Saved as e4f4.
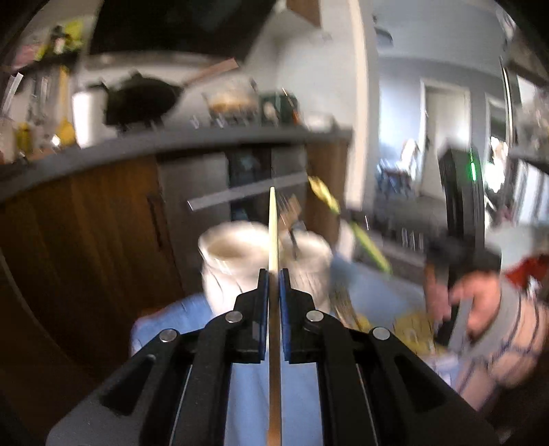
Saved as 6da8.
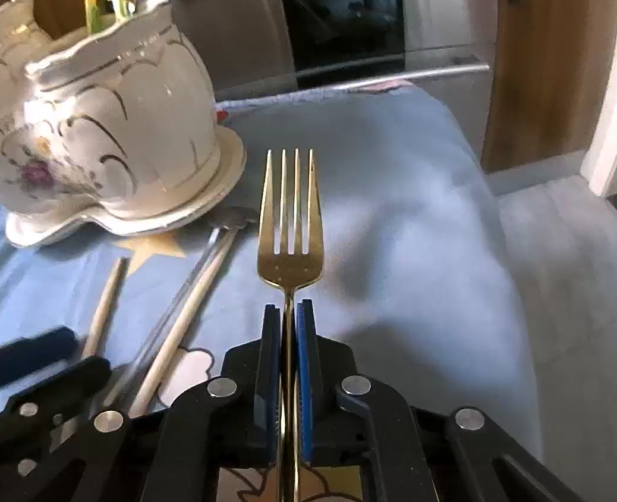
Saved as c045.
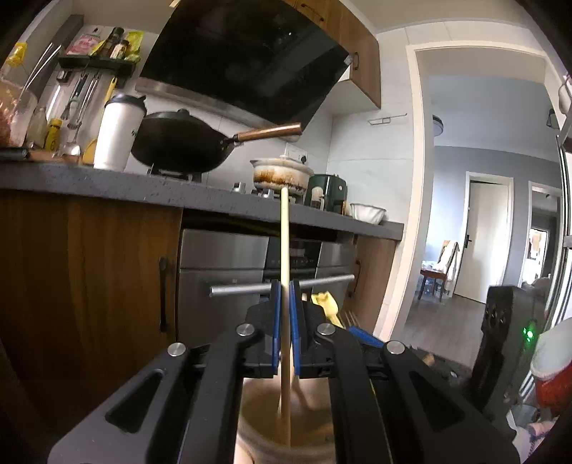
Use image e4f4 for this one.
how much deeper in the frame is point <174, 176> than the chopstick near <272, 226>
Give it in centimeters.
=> Behind the chopstick near <272, 226>, at a greater camera distance, sits point <174, 176>, by 31.2 cm.
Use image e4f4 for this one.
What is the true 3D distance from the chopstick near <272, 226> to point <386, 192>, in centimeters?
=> From the chopstick near <272, 226> to point <386, 192> it is 328.8 cm.
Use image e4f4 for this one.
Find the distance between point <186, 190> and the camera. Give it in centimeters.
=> Point <186, 190> appears at a camera distance of 50.6 cm.
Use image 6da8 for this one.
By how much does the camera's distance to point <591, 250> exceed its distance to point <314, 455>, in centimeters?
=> Depth-wise, point <591, 250> exceeds point <314, 455> by 65.8 cm.
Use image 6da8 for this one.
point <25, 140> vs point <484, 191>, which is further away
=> Comparing point <25, 140> with point <484, 191>, the object at greater depth is point <484, 191>.
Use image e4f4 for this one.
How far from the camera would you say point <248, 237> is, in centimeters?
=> Point <248, 237> has a depth from the camera of 25.3 cm.
